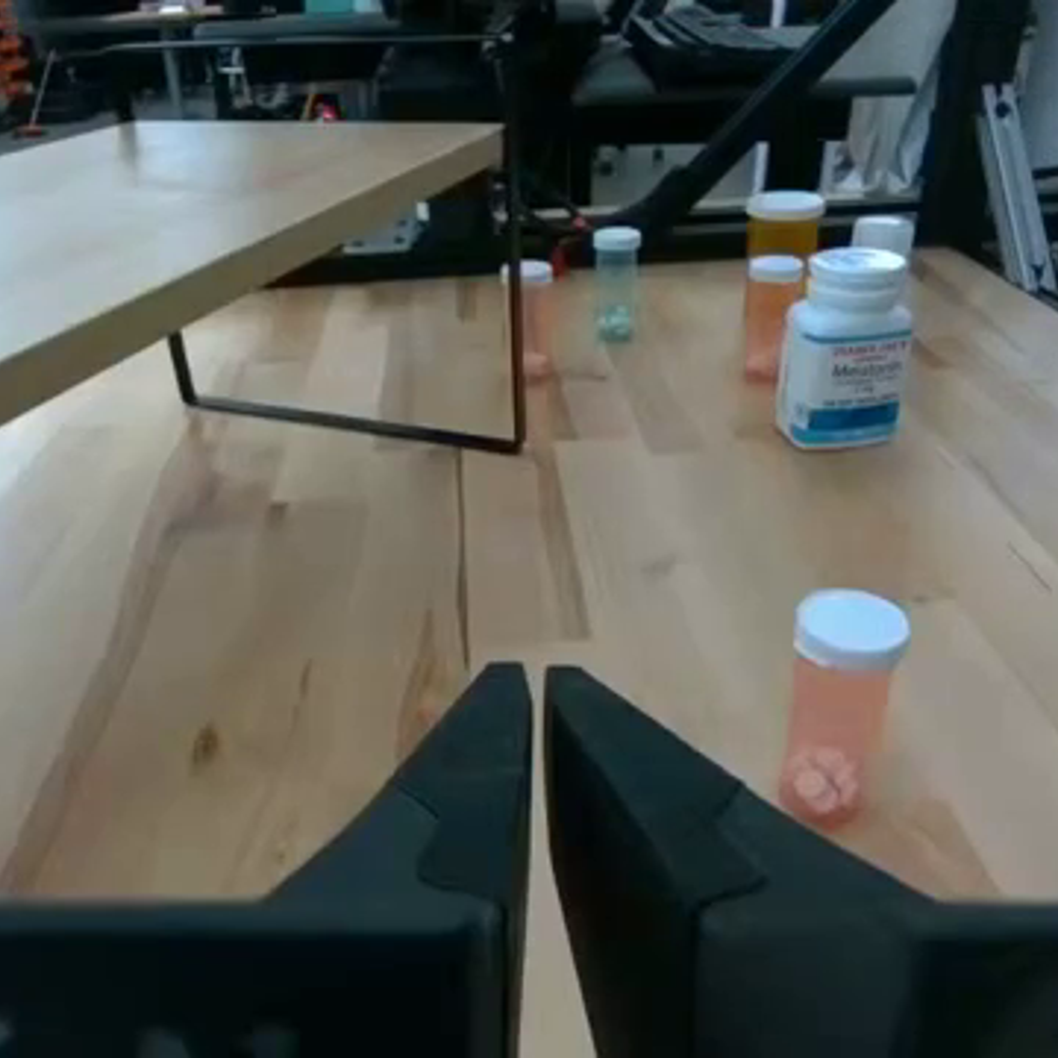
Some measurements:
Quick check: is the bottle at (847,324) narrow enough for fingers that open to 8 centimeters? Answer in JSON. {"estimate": true}
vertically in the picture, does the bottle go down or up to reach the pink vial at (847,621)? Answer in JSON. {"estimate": "down"}
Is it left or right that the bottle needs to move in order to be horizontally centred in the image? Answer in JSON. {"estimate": "left"}
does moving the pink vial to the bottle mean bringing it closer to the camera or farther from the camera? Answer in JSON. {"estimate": "farther"}
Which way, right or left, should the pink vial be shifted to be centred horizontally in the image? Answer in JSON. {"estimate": "left"}
